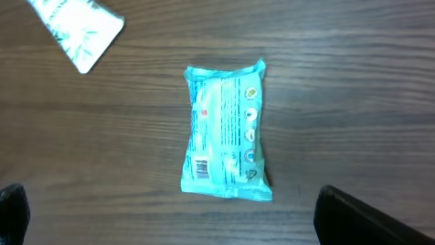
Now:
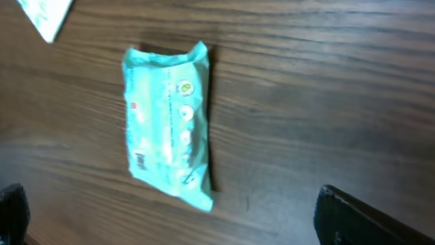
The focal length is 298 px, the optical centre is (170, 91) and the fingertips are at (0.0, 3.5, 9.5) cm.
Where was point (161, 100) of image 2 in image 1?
[231, 105]
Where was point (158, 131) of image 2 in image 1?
[226, 133]
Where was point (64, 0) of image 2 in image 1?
[109, 35]
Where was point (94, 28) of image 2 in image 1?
[139, 59]
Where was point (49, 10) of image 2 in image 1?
[92, 44]
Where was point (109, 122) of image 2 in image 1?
[150, 143]
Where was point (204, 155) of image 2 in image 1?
[261, 153]
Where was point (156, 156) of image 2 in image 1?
[222, 158]
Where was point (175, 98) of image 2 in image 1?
[243, 102]
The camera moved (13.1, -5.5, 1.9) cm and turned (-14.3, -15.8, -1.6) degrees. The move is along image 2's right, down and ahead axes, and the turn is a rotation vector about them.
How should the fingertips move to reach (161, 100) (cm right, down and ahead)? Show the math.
Same point in image 1: (231, 105)
Lens distortion: small
Corrected for the turn = (231, 105) rotated by (14.3, 15.8, 1.6) degrees = (328, 30)
Parallax in x = 328 - 161 = 167 px
Pixels from centre = 328 - 170 = 158 px
Depth = (focal length × move right - pixels from centre × move ahead) / parallax = (298 × 13.1 - 158 × 1.9) / 167 = (3903.8 - 300.2) / 167 = 3603.6 / 167 = 21.6 cm
Right of the camera = (x - centre x) × depth / focal length = (161 - 170) × 21.6 / 298 = -0.7 cm
Down from the camera = (y - centre y) × depth / focal length = (100 - 91) × 21.6 / 298 = 0.7 cm
Offset = (right, down, depth) - fingertips = (-0.7, 0.7, 21.6) - (0.0, 3.5, 9.5) = (-0.7, -2.8, 12.1) cm
Between the fingers? no
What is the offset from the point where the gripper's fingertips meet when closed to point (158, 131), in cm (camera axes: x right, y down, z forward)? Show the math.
Same point in image 1: (226, 133)
Lens distortion: small
Corrected for the turn = (226, 133) rotated by (14.3, 15.8, 1.6) degrees = (318, 61)
Parallax in x = 318 - 158 = 160 px
Pixels from centre = 318 - 170 = 148 px
Depth = (focal length × move right - pixels from centre × move ahead) / parallax = (298 × 13.1 - 148 × 1.9) / 160 = (3903.8 - 281.2) / 160 = 3622.6 / 160 = 22.6 cm
Right of the camera = (x - centre x) × depth / focal length = (158 - 170) × 22.6 / 298 = -0.9 cm
Down from the camera = (y - centre y) × depth / focal length = (131 - 91) × 22.6 / 298 = 3.0 cm
Offset = (right, down, depth) - fingertips = (-0.9, 3.0, 22.6) - (0.0, 3.5, 9.5) = (-0.9, -0.5, 13.1) cm
Between the fingers? no
